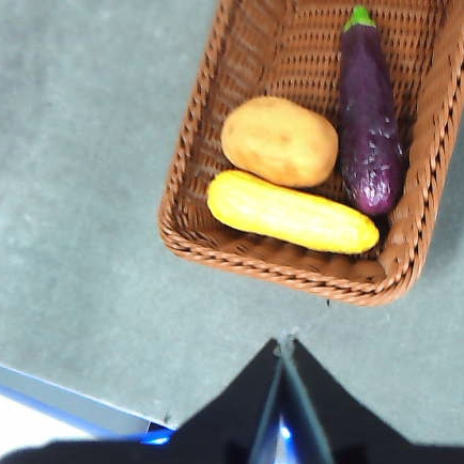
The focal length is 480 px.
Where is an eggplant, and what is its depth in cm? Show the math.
Position in the image: (370, 118)
Opposite edges: (338, 111), (396, 111)
Span in pixels = 396 - 338 = 58 px
True span: about 4.1 cm
Distance = focal length * true span / span in pixels = 480 * 4.1 / 58 = 33.9 cm
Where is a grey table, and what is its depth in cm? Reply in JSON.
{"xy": [57, 160], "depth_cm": 46.4}
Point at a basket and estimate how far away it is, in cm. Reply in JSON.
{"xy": [260, 250], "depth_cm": 35.0}
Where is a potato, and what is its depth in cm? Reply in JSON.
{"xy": [279, 140], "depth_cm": 32.9}
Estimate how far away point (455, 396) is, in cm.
34.3
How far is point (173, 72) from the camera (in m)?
0.442
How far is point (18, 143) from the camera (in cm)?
48.0
